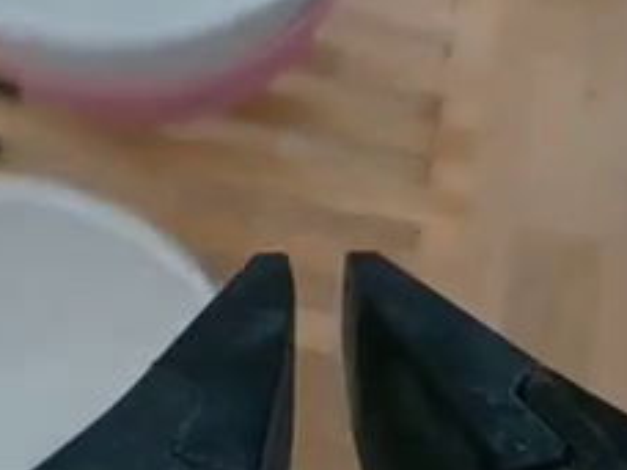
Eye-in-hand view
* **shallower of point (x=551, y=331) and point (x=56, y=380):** point (x=56, y=380)
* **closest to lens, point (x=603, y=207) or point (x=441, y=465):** point (x=441, y=465)
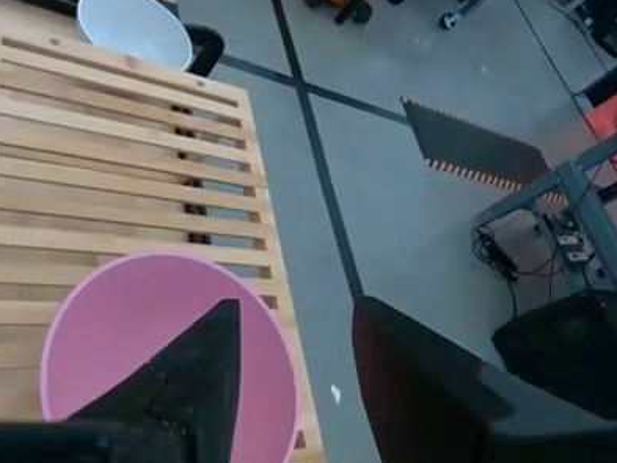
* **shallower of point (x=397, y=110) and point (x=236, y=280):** point (x=236, y=280)
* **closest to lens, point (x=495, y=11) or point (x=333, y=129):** point (x=333, y=129)
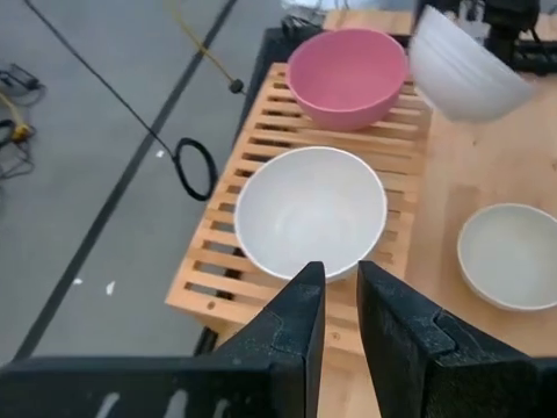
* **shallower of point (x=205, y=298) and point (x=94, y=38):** point (x=205, y=298)
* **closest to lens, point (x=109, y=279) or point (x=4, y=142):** point (x=109, y=279)
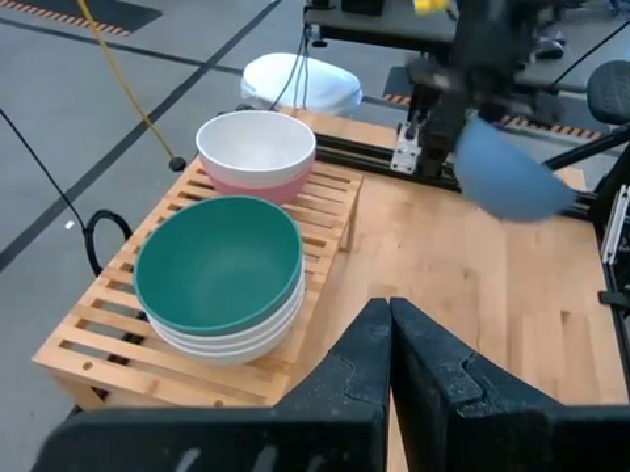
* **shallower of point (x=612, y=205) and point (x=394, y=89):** point (x=612, y=205)
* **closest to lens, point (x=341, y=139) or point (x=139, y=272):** point (x=139, y=272)
